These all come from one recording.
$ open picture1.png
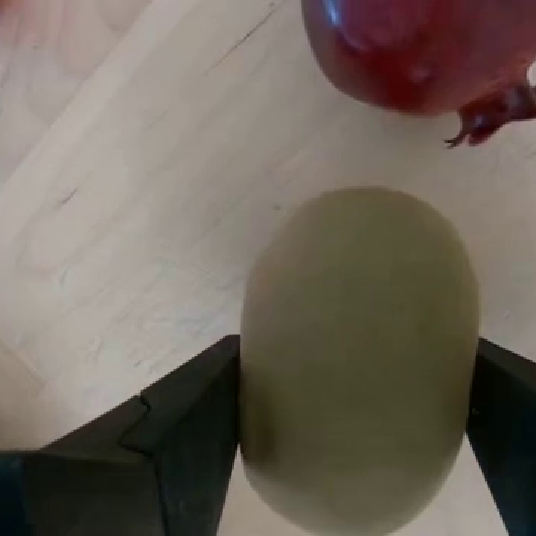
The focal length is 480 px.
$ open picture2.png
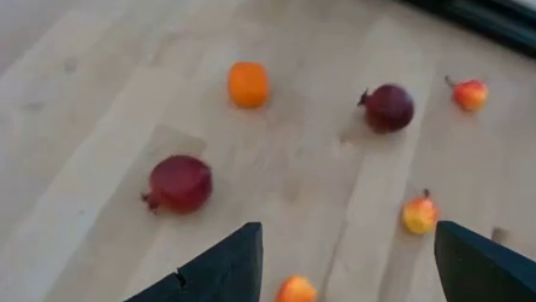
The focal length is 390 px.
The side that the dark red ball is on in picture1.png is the right.
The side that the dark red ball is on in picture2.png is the left.
